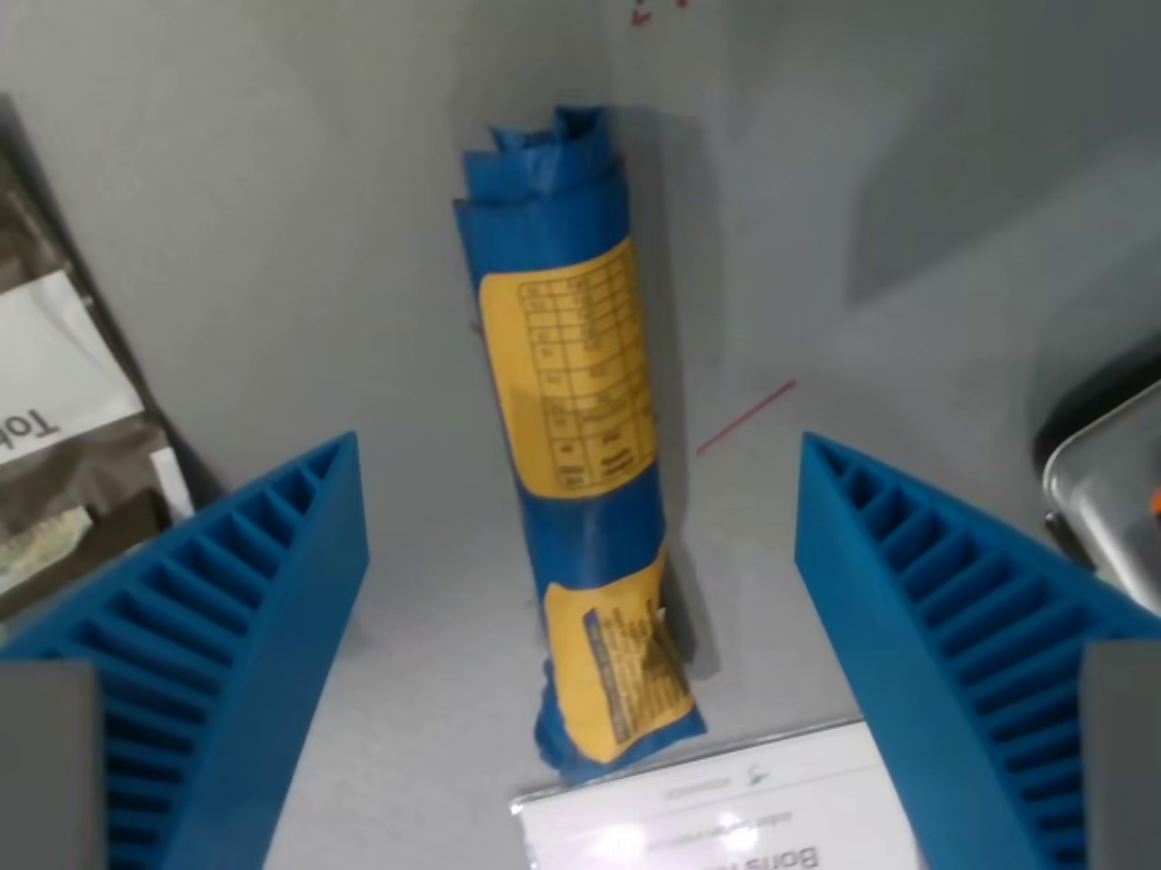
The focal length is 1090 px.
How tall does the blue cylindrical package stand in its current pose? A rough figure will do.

3 cm.

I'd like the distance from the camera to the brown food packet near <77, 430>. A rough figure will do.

26 cm.

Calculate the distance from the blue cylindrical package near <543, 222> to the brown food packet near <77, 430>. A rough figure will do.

13 cm.

